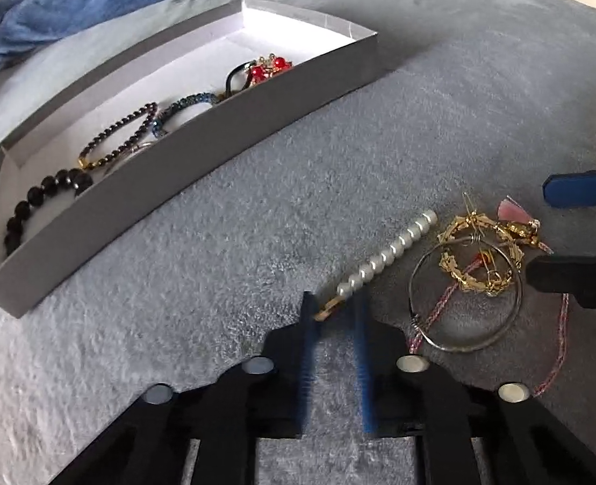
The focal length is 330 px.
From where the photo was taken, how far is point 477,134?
168 millimetres

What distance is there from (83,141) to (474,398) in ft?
0.979

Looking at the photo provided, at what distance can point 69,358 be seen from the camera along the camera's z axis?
12.5 cm

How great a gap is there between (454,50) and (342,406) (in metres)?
0.288

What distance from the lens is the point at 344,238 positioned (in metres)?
0.141

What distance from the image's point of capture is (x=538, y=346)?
98 mm

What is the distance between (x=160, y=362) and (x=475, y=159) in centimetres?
18.2

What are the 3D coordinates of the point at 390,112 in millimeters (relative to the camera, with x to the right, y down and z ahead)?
(56, -81, 188)

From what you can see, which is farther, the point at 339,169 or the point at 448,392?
the point at 339,169

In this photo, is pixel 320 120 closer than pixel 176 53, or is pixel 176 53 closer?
pixel 320 120

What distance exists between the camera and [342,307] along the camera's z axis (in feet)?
0.407

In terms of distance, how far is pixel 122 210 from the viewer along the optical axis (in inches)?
5.98

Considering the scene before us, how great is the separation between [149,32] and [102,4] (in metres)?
0.477

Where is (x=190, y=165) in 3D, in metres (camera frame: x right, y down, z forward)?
(-0.057, -0.039, 0.164)

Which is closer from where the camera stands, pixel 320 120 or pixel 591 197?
pixel 591 197

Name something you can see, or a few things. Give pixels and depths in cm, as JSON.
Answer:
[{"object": "grey bedspread", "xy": [445, 90], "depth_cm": 19.7}, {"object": "shallow white tray", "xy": [185, 182], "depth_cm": 16.9}]

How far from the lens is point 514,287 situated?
114 mm

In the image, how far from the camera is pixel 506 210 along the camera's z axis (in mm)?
126
